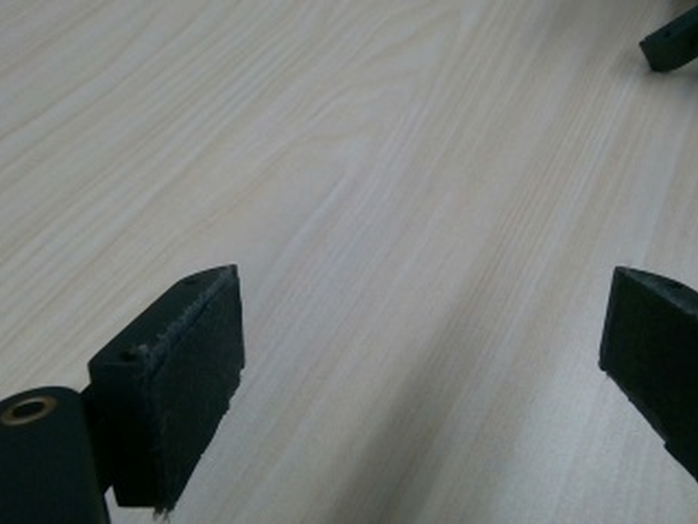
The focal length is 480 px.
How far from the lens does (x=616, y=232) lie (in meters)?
0.184

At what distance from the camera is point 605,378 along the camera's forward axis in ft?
0.515

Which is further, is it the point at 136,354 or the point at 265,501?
the point at 265,501

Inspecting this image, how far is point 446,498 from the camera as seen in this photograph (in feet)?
0.466

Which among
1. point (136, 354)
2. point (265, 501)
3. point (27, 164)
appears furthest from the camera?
point (27, 164)

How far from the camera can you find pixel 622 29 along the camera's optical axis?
24.6 cm

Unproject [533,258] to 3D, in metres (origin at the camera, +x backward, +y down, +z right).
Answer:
(-0.180, -0.001, 0.072)

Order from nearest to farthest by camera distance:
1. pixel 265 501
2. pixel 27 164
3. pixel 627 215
pixel 265 501 < pixel 627 215 < pixel 27 164

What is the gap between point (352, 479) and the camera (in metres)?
0.146

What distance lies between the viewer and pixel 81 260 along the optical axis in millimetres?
187

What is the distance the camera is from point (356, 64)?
236 millimetres

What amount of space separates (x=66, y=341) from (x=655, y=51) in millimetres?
281

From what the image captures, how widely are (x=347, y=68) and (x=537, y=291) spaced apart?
14.2cm

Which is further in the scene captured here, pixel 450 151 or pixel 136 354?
pixel 450 151

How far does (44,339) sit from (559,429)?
178mm

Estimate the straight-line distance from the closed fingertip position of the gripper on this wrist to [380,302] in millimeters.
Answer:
62

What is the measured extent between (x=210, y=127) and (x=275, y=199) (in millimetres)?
52

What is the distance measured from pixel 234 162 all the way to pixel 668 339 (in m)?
0.177

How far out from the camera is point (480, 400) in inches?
6.12

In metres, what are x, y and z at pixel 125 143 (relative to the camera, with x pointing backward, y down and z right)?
(-0.215, -0.052, -0.098)

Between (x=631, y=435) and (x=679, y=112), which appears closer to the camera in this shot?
(x=631, y=435)

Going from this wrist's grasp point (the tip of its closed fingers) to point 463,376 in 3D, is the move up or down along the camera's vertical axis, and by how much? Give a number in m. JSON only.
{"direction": "down", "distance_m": 0.032}

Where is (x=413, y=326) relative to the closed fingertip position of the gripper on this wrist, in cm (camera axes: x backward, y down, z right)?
(-5.6, 1.6, 0.6)

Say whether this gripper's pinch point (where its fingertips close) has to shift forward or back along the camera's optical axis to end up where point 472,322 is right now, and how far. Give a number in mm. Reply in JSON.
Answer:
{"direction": "forward", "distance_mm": 56}

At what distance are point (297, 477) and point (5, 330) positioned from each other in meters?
0.116

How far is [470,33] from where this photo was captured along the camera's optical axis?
0.805ft

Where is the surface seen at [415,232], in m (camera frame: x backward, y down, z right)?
(-0.187, -0.012, 0.027)
